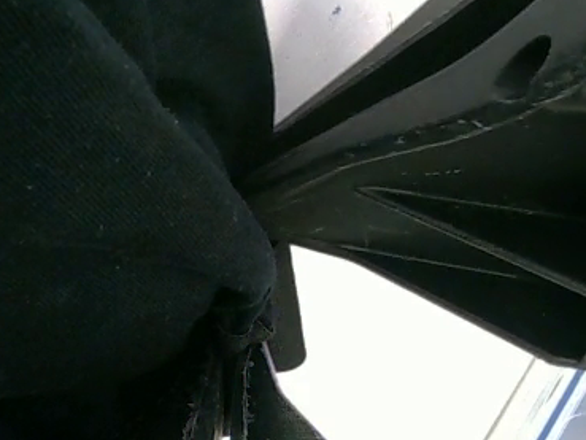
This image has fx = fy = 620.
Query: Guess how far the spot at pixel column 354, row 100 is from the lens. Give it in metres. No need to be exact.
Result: roughly 0.13 m
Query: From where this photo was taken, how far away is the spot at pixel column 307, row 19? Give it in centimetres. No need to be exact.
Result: roughly 15 cm
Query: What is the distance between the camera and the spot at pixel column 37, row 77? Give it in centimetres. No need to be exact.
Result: roughly 7 cm
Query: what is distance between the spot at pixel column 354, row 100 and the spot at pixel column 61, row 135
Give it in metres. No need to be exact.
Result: roughly 0.07 m
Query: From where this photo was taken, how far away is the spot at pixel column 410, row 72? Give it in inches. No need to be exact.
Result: roughly 5 in
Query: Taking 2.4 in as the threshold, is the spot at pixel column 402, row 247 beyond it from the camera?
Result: yes
